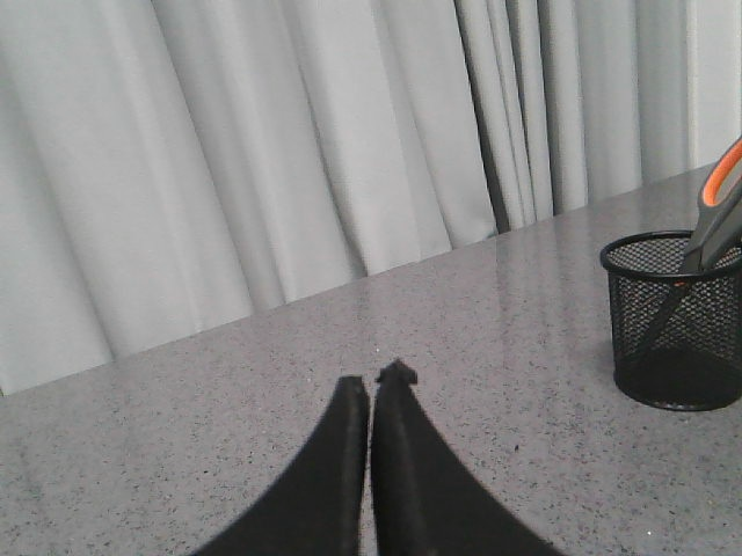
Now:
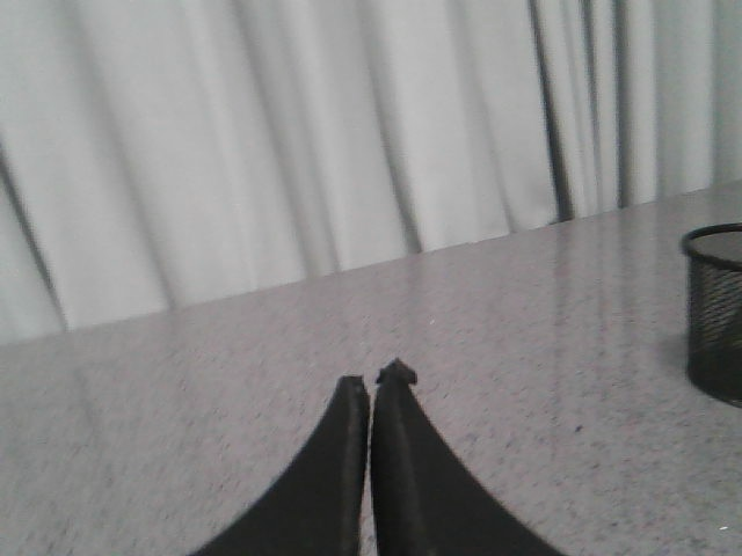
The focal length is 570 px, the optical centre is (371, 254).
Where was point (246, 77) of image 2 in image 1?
[171, 122]
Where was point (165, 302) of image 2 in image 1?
[106, 356]
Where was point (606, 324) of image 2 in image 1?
[542, 336]
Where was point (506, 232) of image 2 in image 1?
[447, 248]
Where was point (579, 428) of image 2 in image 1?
[517, 446]
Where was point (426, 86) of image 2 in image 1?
[354, 115]
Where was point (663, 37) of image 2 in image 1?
[577, 49]
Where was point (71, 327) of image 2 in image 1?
[6, 393]
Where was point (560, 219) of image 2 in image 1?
[498, 231]
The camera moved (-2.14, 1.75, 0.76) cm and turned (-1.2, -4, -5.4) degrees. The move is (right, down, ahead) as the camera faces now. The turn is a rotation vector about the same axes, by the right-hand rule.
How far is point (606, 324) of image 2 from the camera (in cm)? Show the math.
In image 1: (542, 336)
Lens distortion: small
Corrected for the turn = (542, 336) rotated by (1.2, 4, 5.4) degrees = (578, 344)
Parallax in x = 578 - 606 = -28 px
Pixels from centre = 578 - 371 = 207 px
Depth = (focal length * move right - pixels from centre * move ahead) / parallax = (570 * (-2.14) - 207 * 0.76) / (-28) = (-1219.8 - 157.32) / (-28) = -1377.12 / (-28) = 49.2 cm
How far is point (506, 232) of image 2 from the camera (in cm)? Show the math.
In image 1: (447, 248)
Lens distortion: small
Corrected for the turn = (447, 248) rotated by (1.2, 4, 5.4) degrees = (489, 245)
Parallax in x = 489 - 506 = -17 px
Pixels from centre = 489 - 371 = 118 px
Depth = (focal length * move right - pixels from centre * move ahead) / parallax = (570 * (-2.14) - 118 * 0.76) / (-17) = (-1219.8 - 89.68) / (-17) = -1309.48 / (-17) = 77.0 cm
